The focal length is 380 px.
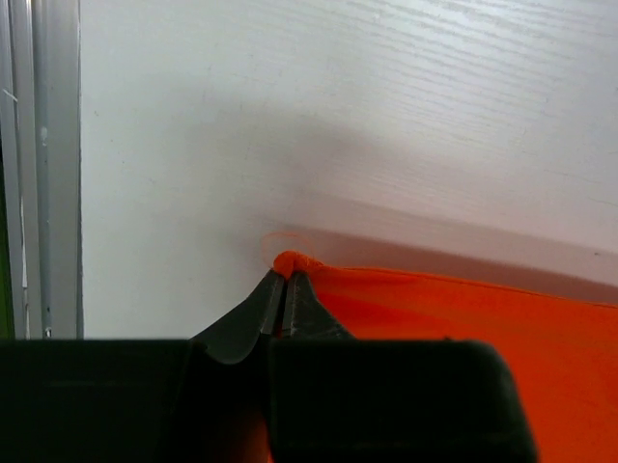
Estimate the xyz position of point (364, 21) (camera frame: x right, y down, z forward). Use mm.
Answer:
(30, -101, 178)

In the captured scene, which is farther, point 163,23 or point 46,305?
point 46,305

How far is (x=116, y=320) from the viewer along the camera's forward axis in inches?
10.75

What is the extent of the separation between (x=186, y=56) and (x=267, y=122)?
0.053 metres

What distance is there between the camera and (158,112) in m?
0.207

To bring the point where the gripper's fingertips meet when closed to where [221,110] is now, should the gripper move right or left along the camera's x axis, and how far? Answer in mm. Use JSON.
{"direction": "left", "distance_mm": 38}

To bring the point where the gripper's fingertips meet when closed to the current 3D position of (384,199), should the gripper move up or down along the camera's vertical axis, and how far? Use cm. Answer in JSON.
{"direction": "up", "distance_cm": 3.7}

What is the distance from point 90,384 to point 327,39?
18.8 centimetres

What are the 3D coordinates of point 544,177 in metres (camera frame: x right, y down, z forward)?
(0.126, -0.030, 0.196)

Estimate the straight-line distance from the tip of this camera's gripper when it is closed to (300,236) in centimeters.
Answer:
8.0

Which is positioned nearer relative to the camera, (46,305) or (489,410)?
(489,410)

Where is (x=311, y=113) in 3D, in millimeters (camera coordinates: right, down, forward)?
(5, -64, 198)

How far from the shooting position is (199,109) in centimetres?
20.4

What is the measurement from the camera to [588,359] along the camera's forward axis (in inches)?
8.76

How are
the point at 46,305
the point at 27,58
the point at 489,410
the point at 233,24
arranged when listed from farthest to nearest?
the point at 46,305 → the point at 27,58 → the point at 233,24 → the point at 489,410

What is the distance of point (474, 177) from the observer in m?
0.200

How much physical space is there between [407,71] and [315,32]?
0.049m

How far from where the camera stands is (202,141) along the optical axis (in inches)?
8.31

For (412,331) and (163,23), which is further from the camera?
(412,331)

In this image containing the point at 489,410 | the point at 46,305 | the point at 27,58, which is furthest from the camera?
the point at 46,305

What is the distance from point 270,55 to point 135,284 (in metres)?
0.172

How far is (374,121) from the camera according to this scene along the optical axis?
19.5 cm

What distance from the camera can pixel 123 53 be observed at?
19.7 cm

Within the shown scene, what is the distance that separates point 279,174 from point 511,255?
140 mm

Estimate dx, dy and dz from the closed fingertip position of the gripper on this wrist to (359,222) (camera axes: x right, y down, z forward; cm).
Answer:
(3.9, -2.4, 7.0)

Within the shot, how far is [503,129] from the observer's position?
189 millimetres

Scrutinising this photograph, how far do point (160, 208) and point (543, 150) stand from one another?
214 millimetres
